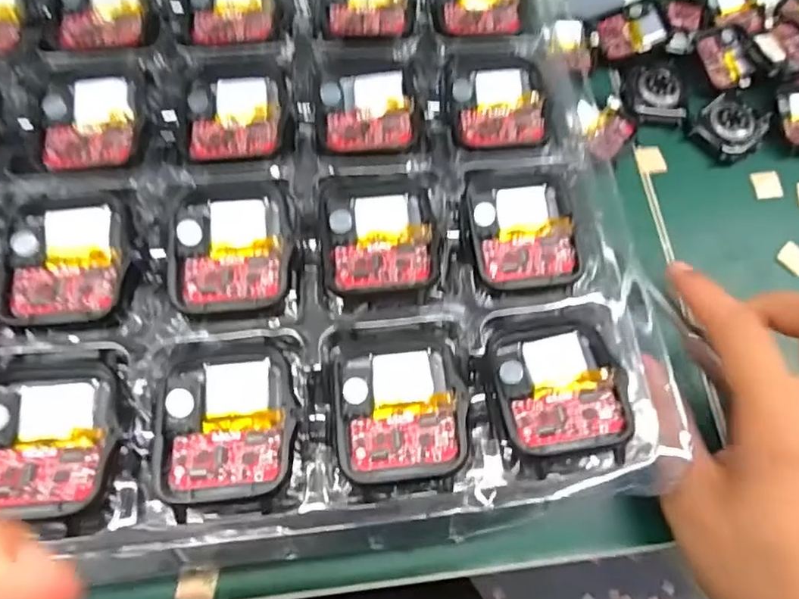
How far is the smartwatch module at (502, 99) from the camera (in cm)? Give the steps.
Edges: (447, 104), (545, 104)
Actual span ≈ 3.7 cm
Apparent span = 545 − 447 = 98 px
Focal length ≈ 590 px
Depth = focal length × actual span / apparent span = 590 × 3.7 / 98 = 22.3 cm
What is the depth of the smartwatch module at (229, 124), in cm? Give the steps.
Edges: (188, 119), (284, 119)
Actual span ≈ 3.4 cm
Apparent span = 284 − 188 = 96 px
Depth = focal length × actual span / apparent span = 590 × 3.4 / 96 = 20.9 cm
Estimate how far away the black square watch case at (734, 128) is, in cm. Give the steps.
Edges: (749, 101), (708, 154)
Actual span ≈ 3.9 cm
Apparent span = √((749 − 708)² + (154 − 101)²) = 67 px
Depth = focal length × actual span / apparent span = 590 × 3.9 / 67 = 34.3 cm
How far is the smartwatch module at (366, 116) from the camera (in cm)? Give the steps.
Edges: (316, 114), (417, 114)
Actual span ≈ 3.7 cm
Apparent span = 417 − 316 = 101 px
Depth = focal length × actual span / apparent span = 590 × 3.7 / 101 = 21.6 cm
